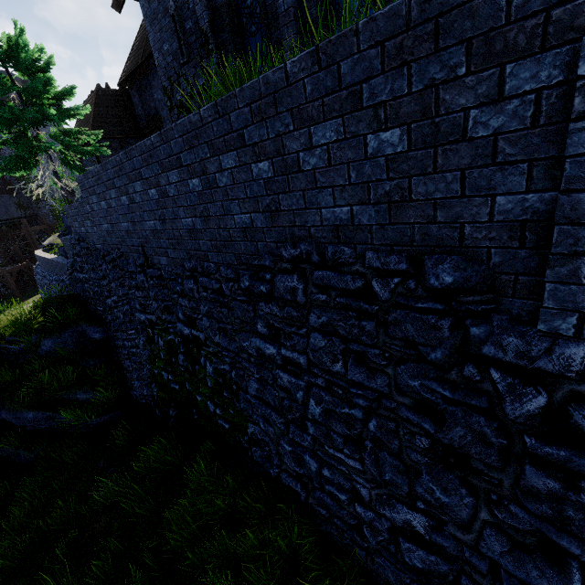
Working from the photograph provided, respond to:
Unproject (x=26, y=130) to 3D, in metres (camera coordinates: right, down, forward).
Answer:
(-10.67, -6.52, 11.75)

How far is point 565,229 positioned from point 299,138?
7.32 ft

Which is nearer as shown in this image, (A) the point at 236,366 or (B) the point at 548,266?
(B) the point at 548,266

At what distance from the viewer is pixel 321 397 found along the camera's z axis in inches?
145

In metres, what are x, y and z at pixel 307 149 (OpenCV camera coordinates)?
(0.15, -1.39, 2.85)

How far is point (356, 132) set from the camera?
8.11 ft

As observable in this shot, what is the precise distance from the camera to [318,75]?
98.6 inches

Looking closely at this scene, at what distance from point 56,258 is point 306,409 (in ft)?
62.4

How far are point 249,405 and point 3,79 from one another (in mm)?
16195

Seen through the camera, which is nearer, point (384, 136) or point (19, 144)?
point (384, 136)

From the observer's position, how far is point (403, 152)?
7.51 ft

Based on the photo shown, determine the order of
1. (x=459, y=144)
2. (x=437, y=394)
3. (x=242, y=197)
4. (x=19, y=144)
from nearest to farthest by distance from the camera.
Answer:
1. (x=459, y=144)
2. (x=437, y=394)
3. (x=242, y=197)
4. (x=19, y=144)

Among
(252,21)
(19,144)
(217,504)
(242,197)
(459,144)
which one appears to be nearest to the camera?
(459,144)

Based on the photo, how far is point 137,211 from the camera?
6121 mm

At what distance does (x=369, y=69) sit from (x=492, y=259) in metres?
1.71

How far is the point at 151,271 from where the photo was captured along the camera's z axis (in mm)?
6660

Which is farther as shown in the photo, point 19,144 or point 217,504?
point 19,144

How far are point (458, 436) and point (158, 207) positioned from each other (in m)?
5.62

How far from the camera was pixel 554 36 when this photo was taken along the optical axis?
5.17 ft

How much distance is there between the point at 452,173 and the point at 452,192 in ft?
0.44

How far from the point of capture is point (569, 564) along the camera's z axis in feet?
7.18

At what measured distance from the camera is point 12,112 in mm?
10797

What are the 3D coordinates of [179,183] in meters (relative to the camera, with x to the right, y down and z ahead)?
(-1.78, -1.72, 4.62)
